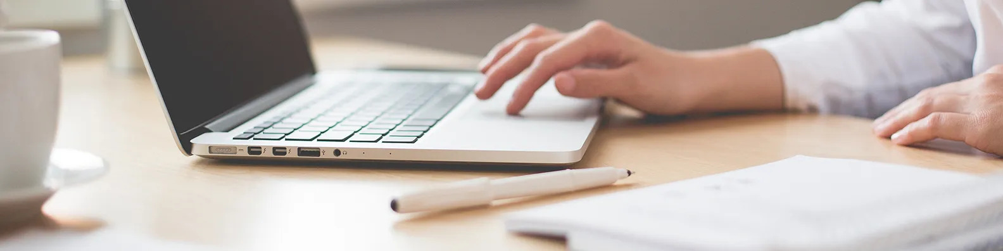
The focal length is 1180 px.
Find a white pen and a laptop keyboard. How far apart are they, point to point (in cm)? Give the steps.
White pen: pixel (504, 187), depth ~ 57.6 cm
Laptop keyboard: pixel (364, 115), depth ~ 74.1 cm
Difference across the image ~ 9.6 cm
Depth difference = 74.1 - 57.6 = 16.5 cm
Straight-line distance = sqrt(difference across the image**2 + depth difference**2) = sqrt(9.6**2 + 16.5**2) = 19.1 cm
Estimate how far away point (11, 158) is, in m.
0.56
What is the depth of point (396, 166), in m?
0.66
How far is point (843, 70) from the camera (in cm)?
85.5
